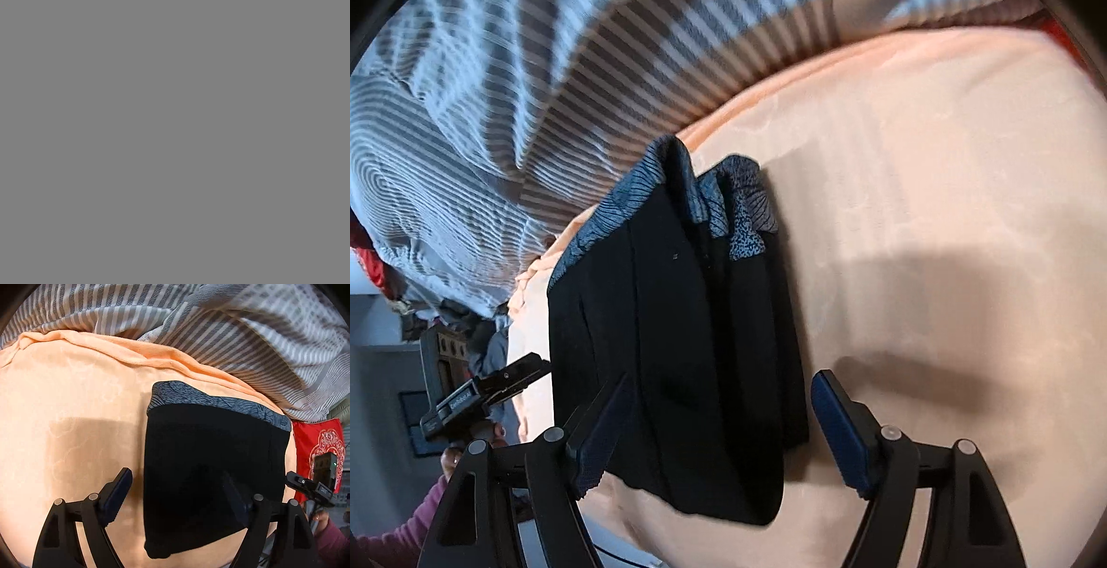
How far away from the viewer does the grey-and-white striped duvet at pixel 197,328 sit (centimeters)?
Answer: Maybe 14.3 cm.
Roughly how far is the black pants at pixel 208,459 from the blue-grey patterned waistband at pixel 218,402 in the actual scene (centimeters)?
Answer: roughly 6.6 cm
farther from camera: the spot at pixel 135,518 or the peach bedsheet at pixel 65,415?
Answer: I think the spot at pixel 135,518.
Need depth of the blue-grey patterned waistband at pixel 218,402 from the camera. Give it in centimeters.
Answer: I'd estimate 14.7 cm.
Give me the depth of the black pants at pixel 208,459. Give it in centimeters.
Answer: Roughly 13.2 cm from the viewpoint.
